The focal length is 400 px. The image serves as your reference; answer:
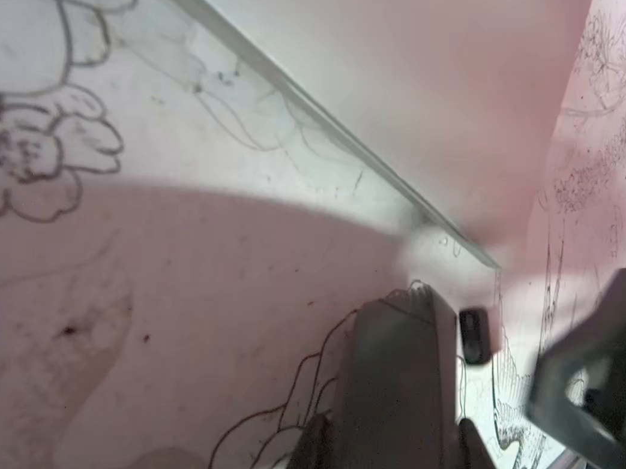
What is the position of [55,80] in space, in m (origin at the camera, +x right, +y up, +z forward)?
(-0.037, 0.022, 0.068)

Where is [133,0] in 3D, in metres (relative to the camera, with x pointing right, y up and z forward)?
(-0.028, 0.036, 0.071)

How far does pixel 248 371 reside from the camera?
0.315ft

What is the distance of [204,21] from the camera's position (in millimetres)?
79

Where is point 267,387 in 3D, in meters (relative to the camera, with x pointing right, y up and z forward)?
(-0.009, -0.033, 0.100)

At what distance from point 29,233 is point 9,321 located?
13 millimetres

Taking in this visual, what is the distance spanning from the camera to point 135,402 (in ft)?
0.274

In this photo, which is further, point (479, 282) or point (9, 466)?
point (479, 282)

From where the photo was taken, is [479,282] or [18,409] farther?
[479,282]

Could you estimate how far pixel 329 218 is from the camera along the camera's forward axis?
0.331 ft

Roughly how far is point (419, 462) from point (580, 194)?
203mm

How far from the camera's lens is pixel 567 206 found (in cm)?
19.9

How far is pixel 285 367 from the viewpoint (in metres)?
0.102

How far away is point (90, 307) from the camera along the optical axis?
77 mm

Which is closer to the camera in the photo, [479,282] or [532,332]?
[479,282]

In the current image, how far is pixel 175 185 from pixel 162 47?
0.022 m

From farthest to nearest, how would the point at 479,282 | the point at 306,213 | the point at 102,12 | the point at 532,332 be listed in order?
the point at 532,332
the point at 479,282
the point at 306,213
the point at 102,12

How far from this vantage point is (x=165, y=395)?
0.086 meters

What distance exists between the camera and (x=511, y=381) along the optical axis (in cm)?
18.3

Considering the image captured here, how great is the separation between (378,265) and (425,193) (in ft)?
0.079

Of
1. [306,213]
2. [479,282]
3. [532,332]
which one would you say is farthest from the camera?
[532,332]
